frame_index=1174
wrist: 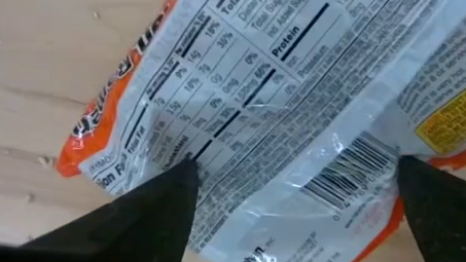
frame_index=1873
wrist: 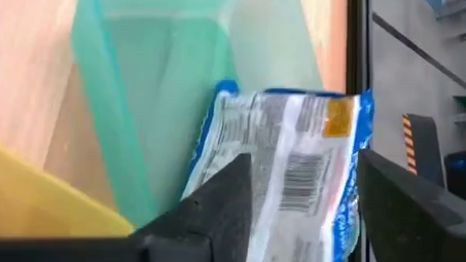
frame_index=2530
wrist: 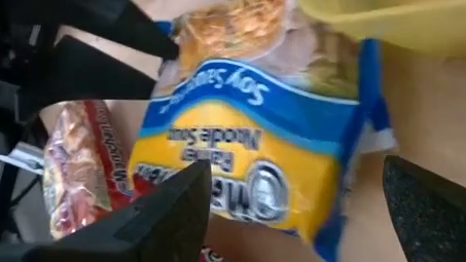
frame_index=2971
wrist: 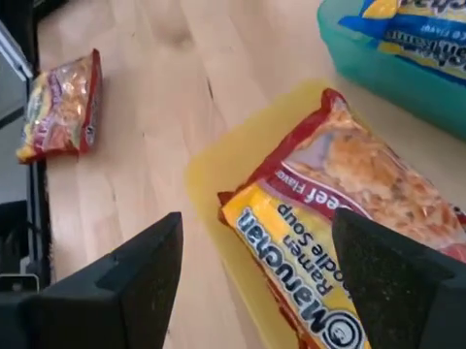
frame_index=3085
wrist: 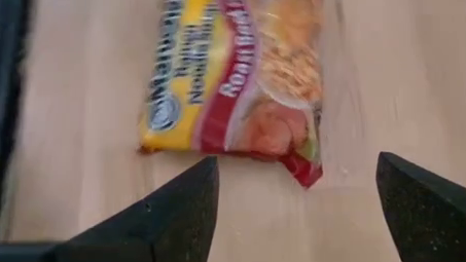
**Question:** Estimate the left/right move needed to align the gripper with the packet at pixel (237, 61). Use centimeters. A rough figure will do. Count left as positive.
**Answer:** 3

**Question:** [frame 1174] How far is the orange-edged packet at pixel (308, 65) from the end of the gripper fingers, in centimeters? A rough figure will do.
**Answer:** 4

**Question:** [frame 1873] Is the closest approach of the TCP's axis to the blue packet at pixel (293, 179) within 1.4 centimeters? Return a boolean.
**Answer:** False

